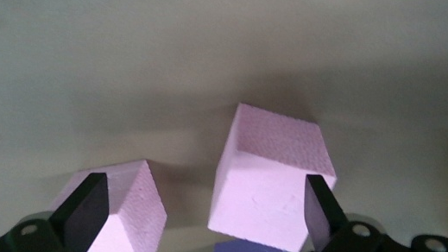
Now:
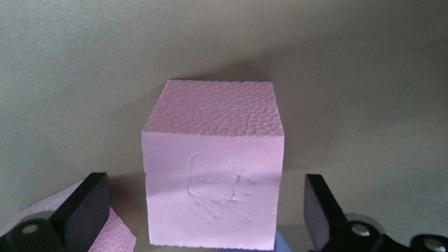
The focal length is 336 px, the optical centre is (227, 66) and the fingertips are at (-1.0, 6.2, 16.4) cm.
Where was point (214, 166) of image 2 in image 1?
[278, 185]
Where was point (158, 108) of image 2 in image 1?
[241, 129]
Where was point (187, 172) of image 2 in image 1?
[257, 184]
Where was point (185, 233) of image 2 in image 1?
[237, 226]
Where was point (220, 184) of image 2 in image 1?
[277, 198]
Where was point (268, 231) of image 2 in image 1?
[298, 240]
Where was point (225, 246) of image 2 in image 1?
[260, 241]
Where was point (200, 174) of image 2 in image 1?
[266, 188]
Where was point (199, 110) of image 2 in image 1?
[271, 139]
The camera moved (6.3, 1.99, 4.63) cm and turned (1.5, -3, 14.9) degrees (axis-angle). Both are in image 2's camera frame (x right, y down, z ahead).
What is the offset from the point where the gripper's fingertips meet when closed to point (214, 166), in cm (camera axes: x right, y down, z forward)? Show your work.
In image 1: (278, 185)
Lens distortion: small
Without the rotation = (278, 185) rotated by (-1.5, 3, -14.9) degrees = (327, 177)
Disparity in x = 327 − 214 = 113 px
Pixels from centre = 327 − 227 = 100 px
Depth = (focal length × move right − pixels from centre × move ahead) ÷ disparity = (336 × 6.3 − 100 × 4.63) ÷ 113 = (2116.8 − 463) ÷ 113 = 1653.8 ÷ 113 = 14.6 cm
Right of the camera = (x − centre x) × depth ÷ focal length = (214 − 227) × 14.6 ÷ 336 = -0.6 cm
Down from the camera = (y − centre y) × depth ÷ focal length = (166 − 66) × 14.6 ÷ 336 = 4.3 cm
From the fingertips = (right, down, depth) − fingertips = (-0.6, 4.3, 14.6) − (-1.0, 6.2, 16.4) = (0.4, -1.9, -1.8) cm
Is that point where the fingertips would close? no
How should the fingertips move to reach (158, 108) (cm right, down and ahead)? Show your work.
In image 1: (241, 129)
Lens distortion: small
Without the rotation = (241, 129) rotated by (-1.5, 3, -14.9) degrees = (276, 130)
Disparity in x = 276 − 158 = 118 px
Pixels from centre = 276 − 227 = 49 px
Depth = (focal length × move right − pixels from centre × move ahead) ÷ disparity = (336 × 6.3 − 49 × 4.63) ÷ 118 = (2116.8 − 226.87) ÷ 118 = 1889.93 ÷ 118 = 16.0 cm
Right of the camera = (x − centre x) × depth ÷ focal length = (158 − 227) × 16.0 ÷ 336 = -3.3 cm
Down from the camera = (y − centre y) × depth ÷ focal length = (108 − 66) × 16.0 ÷ 336 = 2.0 cm
From the fingertips = (right, down, depth) − fingertips = (-3.3, 2.0, 16.0) − (-1.0, 6.2, 16.4) = (-2.3, -4.2, -0.4) cm
Is that point where the fingertips would close? no
